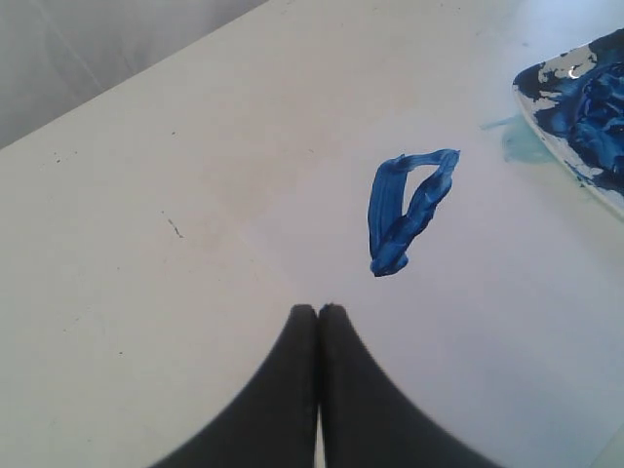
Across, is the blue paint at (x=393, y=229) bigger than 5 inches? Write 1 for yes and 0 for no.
0
